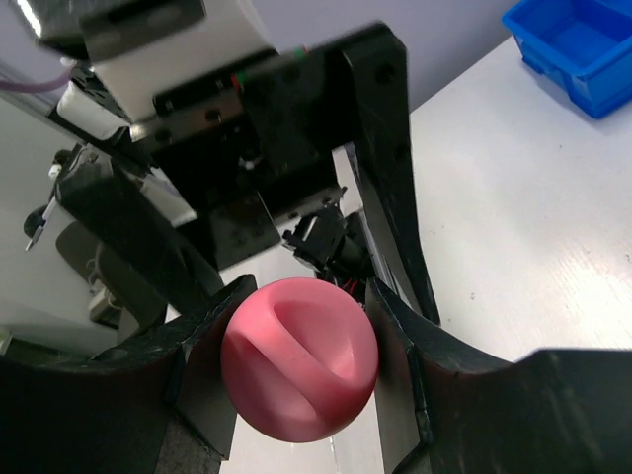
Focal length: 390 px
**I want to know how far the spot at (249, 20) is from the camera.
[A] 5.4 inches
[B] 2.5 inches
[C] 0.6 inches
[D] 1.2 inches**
A

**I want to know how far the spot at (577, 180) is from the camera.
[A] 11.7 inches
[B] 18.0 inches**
B

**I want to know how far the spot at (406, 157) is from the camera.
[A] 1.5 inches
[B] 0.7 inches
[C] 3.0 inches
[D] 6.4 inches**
D

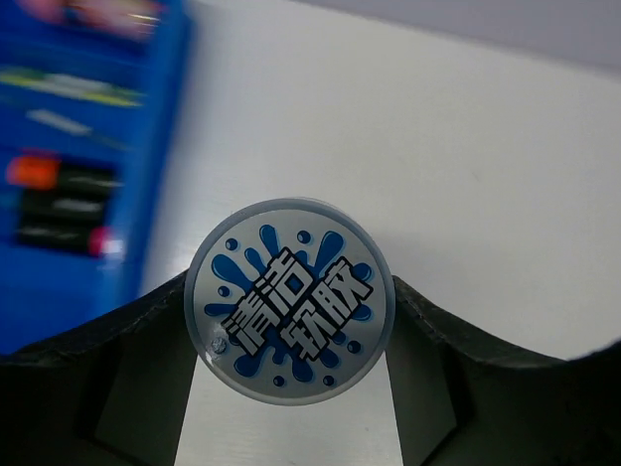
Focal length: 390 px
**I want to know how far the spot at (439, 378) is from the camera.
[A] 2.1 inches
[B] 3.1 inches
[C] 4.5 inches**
B

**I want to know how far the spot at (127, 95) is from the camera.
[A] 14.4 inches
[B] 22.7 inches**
A

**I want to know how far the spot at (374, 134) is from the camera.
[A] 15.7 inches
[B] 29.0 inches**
A

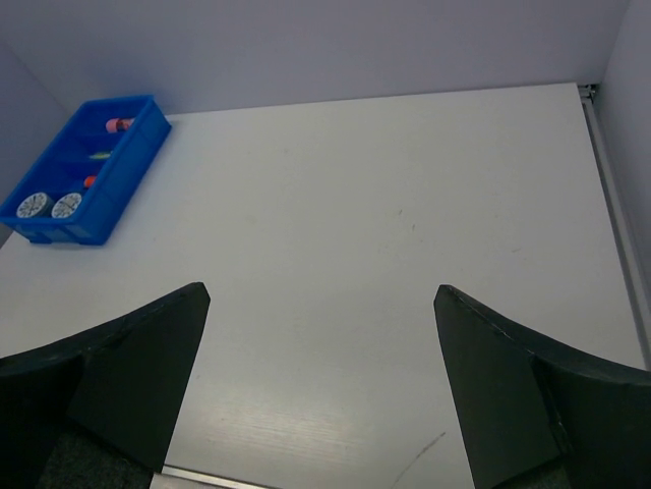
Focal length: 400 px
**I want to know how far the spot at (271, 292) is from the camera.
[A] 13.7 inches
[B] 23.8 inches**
B

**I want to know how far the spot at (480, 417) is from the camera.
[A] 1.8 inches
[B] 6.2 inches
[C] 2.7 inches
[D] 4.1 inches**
D

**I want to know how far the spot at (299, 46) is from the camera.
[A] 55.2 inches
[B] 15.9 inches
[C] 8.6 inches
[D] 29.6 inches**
D

